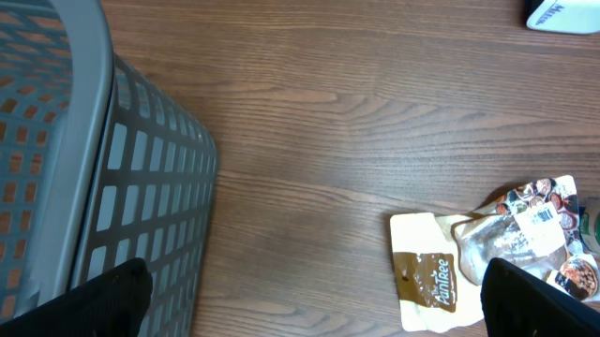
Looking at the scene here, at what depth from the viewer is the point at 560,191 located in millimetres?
323

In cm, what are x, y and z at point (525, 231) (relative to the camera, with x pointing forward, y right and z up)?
(33.1, 24.7, -6.8)

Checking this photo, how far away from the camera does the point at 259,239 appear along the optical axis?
1.328 ft

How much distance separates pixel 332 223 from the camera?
15.53 inches

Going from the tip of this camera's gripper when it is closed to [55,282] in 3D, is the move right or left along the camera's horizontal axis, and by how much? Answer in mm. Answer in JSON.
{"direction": "left", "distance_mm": 107}

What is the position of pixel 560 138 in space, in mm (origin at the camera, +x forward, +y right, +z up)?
(369, 317, 39)

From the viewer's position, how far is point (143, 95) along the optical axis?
0.203 metres

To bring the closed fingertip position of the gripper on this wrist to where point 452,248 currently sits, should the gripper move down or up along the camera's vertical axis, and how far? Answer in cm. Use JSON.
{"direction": "down", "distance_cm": 5.3}

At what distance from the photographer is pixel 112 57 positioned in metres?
0.141

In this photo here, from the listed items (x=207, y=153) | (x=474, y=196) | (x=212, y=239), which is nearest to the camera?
(x=207, y=153)

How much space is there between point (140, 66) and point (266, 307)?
1.249 ft

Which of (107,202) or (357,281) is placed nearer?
(107,202)

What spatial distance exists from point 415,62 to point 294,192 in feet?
0.758

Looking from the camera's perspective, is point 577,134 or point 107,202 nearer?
point 107,202

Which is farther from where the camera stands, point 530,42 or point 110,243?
point 530,42

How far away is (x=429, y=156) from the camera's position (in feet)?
1.262

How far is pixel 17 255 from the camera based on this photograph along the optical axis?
38.8cm

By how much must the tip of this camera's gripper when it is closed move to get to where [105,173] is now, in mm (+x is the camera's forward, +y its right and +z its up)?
(68, -105, 32)

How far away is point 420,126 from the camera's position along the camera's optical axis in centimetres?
38.8

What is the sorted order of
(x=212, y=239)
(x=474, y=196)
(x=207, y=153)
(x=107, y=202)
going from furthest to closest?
1. (x=212, y=239)
2. (x=474, y=196)
3. (x=207, y=153)
4. (x=107, y=202)

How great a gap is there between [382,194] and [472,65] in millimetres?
200

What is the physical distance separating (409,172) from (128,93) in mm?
320

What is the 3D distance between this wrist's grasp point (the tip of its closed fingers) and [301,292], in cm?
32.6

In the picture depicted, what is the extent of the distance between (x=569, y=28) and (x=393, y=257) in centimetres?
35.0

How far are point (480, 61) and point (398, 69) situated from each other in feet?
0.334

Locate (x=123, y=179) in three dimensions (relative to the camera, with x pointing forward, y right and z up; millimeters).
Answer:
(183, -107, -6)

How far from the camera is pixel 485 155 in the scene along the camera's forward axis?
1.238ft
